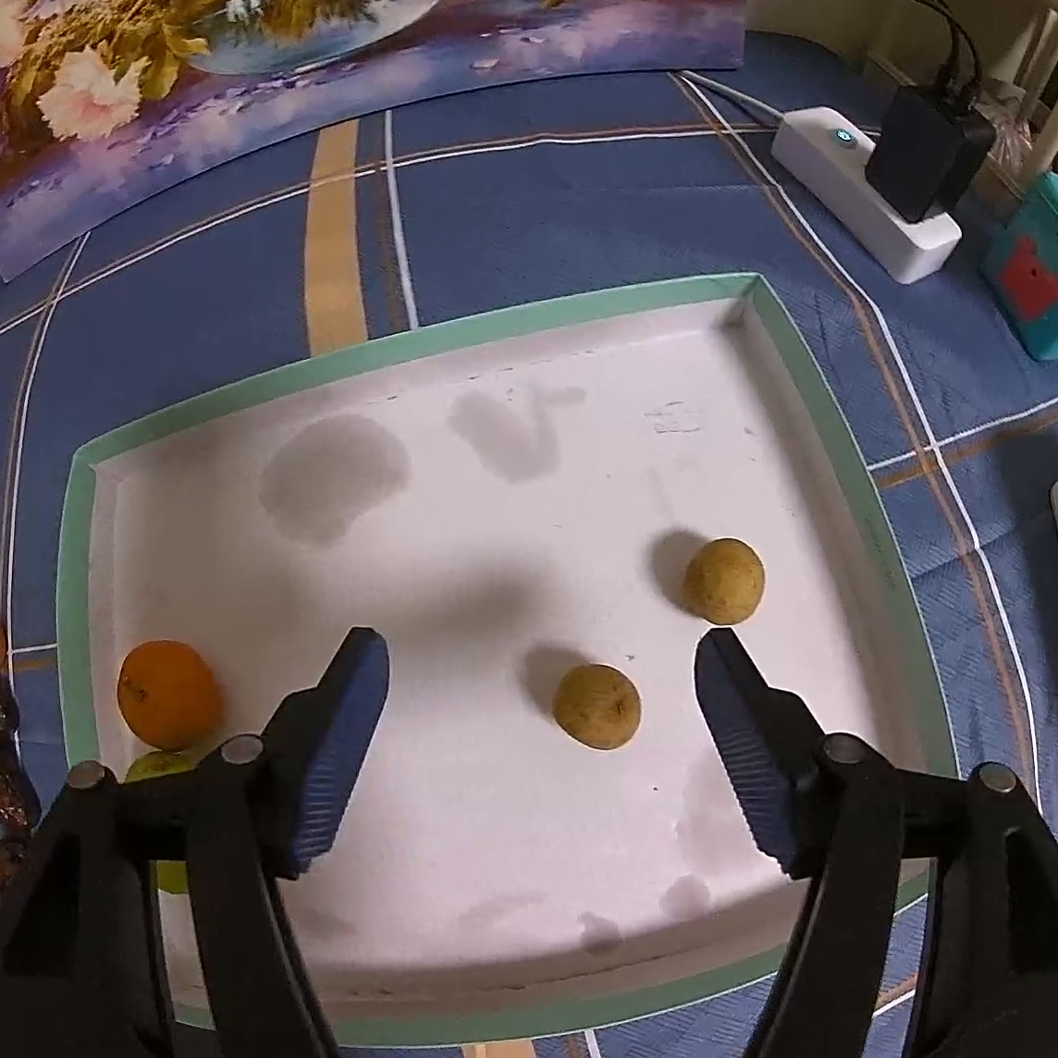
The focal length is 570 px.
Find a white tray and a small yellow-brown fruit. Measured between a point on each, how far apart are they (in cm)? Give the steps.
White tray: at (501, 492), depth ≈ 19.7 cm
Small yellow-brown fruit: at (727, 575), depth ≈ 16.1 cm
Gap across the image ≈ 7.3 cm
Depth gap = 19.7 − 16.1 = 3.6 cm
Distance = √(gap across the image² + depth gap²) = √(7.3² + 3.6²) = 8.1 cm
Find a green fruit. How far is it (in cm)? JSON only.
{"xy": [172, 880], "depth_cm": 12.1}
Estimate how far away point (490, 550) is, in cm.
18.9
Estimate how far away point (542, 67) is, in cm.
29.1
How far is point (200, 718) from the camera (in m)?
0.151
